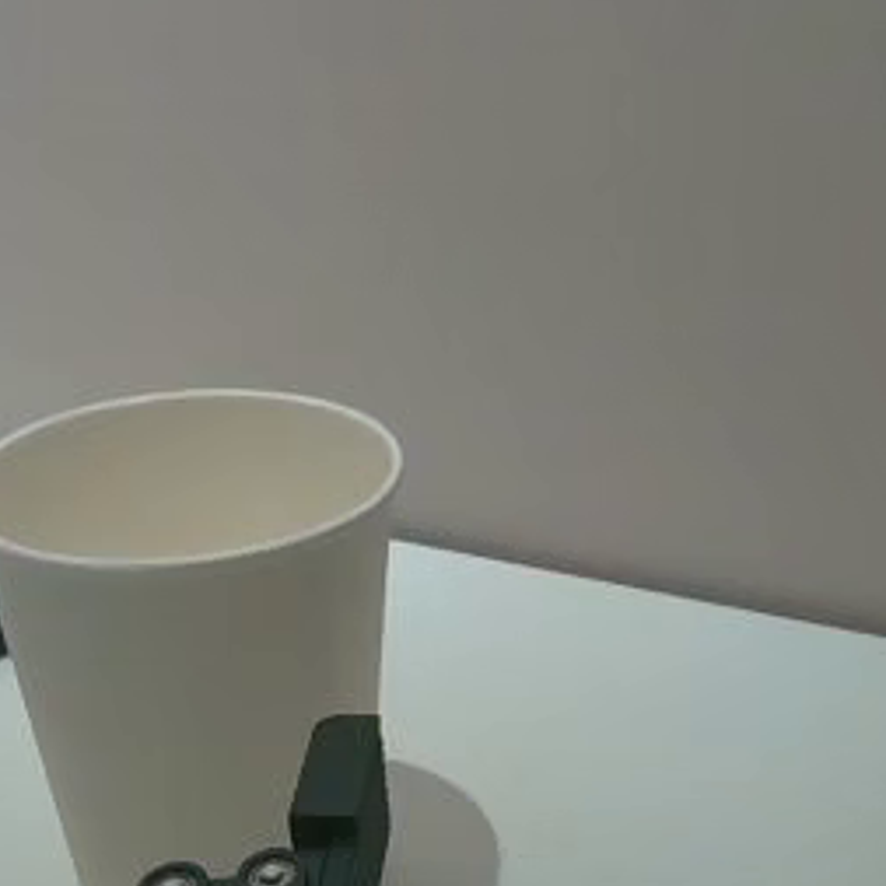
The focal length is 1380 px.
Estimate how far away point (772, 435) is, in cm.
43.9
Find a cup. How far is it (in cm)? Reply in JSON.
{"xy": [169, 639], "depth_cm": 25.1}
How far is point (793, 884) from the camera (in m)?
0.334
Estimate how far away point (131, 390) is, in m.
0.530
